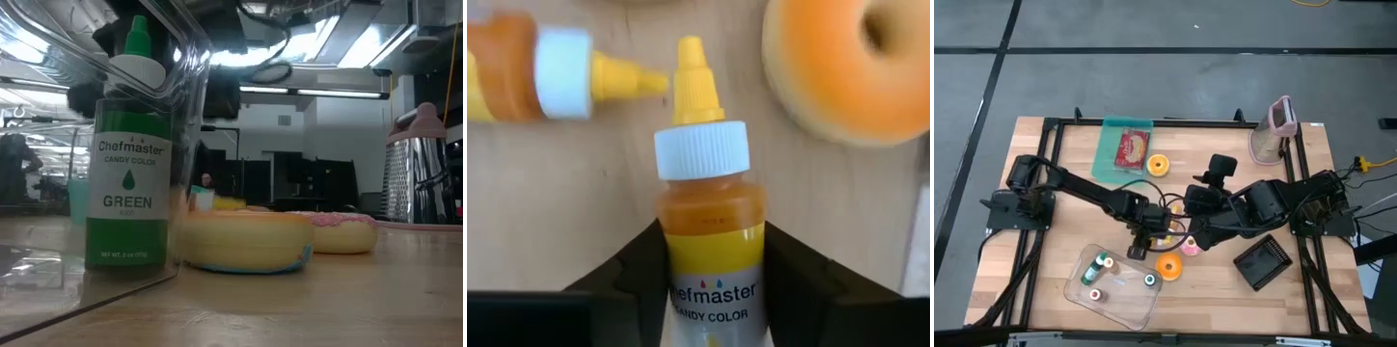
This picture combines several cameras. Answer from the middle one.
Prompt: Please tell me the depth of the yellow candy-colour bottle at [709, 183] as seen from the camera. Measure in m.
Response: About 0.085 m.

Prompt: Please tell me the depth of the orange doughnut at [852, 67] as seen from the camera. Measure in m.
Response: About 0.110 m.

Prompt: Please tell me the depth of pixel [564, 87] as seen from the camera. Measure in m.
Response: About 0.091 m.

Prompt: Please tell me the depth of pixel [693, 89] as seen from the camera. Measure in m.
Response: About 0.087 m.

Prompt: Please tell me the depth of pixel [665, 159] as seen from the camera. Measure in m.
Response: About 0.087 m.

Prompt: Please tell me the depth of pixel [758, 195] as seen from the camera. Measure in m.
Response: About 0.085 m.

